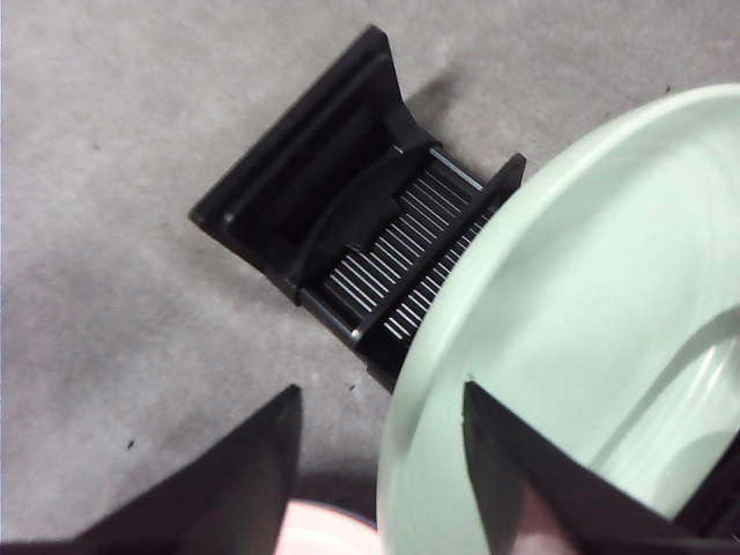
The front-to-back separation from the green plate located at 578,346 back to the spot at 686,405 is 0.031 meters.
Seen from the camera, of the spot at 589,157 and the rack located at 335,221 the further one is the rack located at 335,221.
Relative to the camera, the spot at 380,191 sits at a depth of 0.274 meters.
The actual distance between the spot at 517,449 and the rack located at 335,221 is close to 0.194 meters.
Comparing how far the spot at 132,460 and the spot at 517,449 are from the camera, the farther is the spot at 132,460.
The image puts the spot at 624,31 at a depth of 0.298 meters.
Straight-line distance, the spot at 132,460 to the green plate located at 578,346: 0.233 meters.
